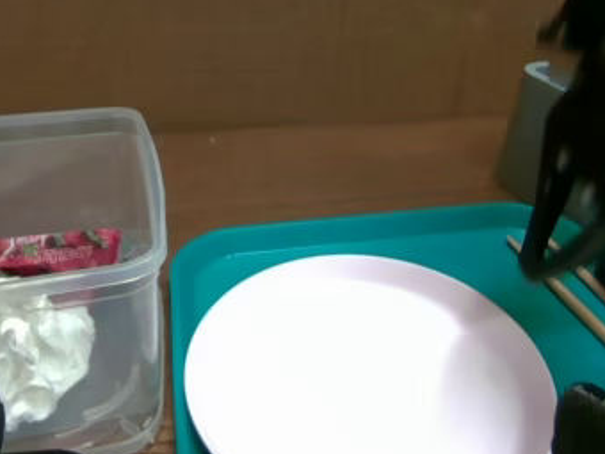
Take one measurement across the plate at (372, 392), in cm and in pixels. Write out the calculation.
Real size ≈ 18.3 cm
Opposite edges: (184, 387), (554, 387)
Apparent size = 554 − 184 = 370 px
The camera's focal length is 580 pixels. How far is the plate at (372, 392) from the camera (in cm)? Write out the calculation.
Depth = focal length × real size / apparent size = 580 × 18.3 / 370 = 28.7 cm
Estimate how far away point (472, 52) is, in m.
0.620
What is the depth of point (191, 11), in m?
0.557
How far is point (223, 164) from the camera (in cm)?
54.6
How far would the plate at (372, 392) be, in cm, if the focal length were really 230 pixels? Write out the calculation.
Depth = focal length × real size / apparent size = 230 × 18.3 / 370 = 11.4 cm
